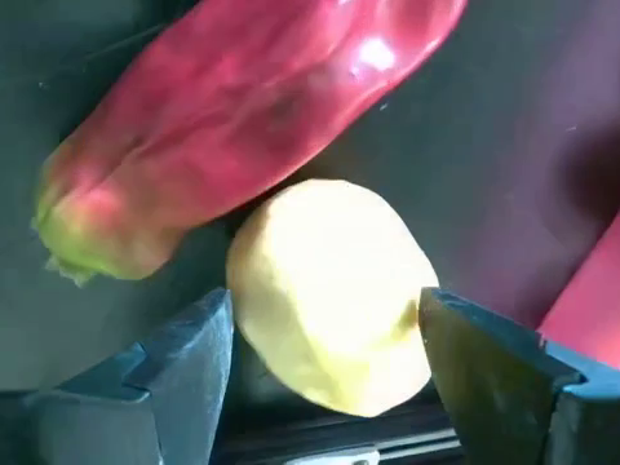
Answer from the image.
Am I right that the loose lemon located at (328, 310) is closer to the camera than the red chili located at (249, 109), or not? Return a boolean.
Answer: false
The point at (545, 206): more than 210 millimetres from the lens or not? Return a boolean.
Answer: false
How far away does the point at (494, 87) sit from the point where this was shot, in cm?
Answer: 13.2
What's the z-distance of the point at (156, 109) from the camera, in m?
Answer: 0.082
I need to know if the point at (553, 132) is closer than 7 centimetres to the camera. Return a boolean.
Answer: false
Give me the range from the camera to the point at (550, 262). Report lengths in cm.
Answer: 18.9
